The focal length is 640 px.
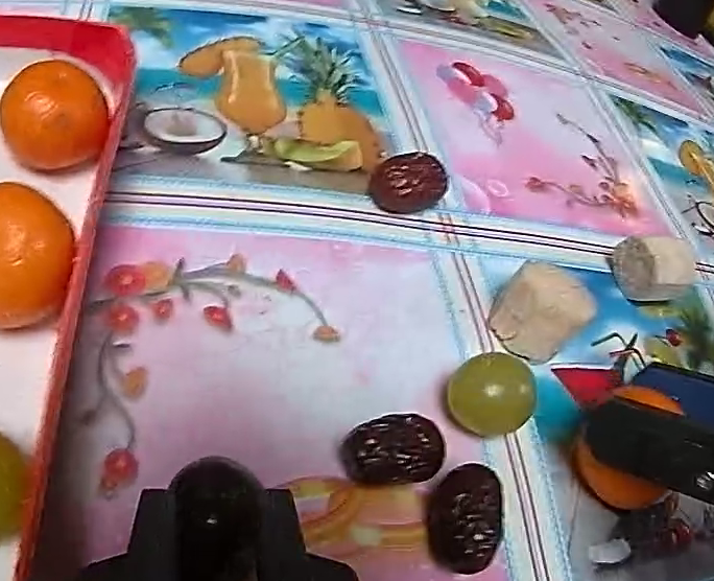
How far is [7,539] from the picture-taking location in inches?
4.67

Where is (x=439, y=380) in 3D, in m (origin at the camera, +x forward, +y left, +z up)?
(0.191, -0.025, -0.026)

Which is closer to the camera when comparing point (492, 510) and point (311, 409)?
point (492, 510)

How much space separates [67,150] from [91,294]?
47mm

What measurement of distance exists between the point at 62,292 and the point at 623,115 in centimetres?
33.8

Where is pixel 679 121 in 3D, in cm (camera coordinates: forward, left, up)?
(39.2, -22.5, 11.6)

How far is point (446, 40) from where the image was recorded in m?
0.341

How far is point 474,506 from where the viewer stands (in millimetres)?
150

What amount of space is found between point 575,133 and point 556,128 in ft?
0.043

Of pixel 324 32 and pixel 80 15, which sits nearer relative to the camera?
pixel 80 15

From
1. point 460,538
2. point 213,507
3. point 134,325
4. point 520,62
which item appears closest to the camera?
point 213,507

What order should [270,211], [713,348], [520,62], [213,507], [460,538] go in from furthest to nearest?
1. [520,62]
2. [713,348]
3. [270,211]
4. [460,538]
5. [213,507]

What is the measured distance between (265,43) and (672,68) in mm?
370

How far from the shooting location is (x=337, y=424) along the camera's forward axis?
170 mm

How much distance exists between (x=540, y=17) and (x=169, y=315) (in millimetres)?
376

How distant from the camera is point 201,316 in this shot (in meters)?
0.178

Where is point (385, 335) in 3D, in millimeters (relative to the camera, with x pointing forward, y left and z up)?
(195, -9, -14)

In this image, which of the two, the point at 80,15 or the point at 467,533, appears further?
the point at 80,15

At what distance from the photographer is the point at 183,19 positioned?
0.921 feet

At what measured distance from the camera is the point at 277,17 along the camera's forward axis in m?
0.303

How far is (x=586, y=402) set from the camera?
0.675 feet

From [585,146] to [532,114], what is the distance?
0.031 m

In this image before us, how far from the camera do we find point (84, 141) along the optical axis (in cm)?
18.1
